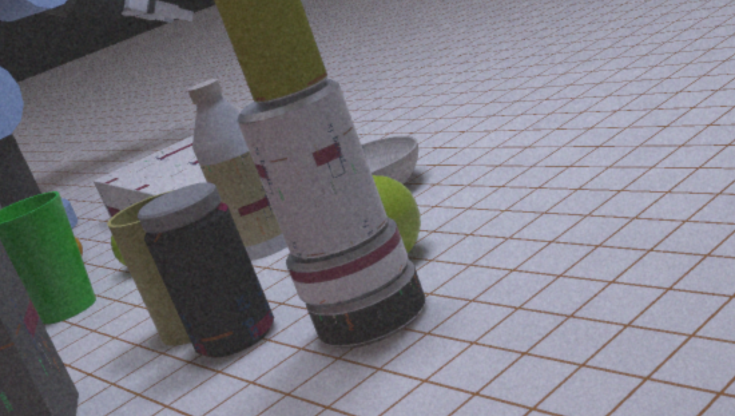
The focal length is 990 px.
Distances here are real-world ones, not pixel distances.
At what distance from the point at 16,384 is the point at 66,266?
30.8 cm

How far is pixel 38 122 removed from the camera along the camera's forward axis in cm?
259.4

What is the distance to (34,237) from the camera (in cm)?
95.9

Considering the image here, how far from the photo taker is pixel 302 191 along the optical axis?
66.7 cm

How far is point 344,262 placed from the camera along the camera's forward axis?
2.231ft

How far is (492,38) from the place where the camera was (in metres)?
1.629

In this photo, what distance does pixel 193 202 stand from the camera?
736 millimetres

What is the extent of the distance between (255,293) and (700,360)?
1.179 feet

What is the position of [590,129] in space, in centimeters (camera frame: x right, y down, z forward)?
(22.7, -8.1, 99.6)

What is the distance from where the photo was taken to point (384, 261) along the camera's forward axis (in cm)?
69.1

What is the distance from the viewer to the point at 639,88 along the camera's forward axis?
3.512ft

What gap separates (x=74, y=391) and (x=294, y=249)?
23.2 centimetres

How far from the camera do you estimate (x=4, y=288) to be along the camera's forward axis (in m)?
0.716

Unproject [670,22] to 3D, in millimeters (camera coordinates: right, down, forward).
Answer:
(408, -251, 1316)

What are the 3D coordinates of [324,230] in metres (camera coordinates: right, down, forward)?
(-0.029, 0.015, 0.675)
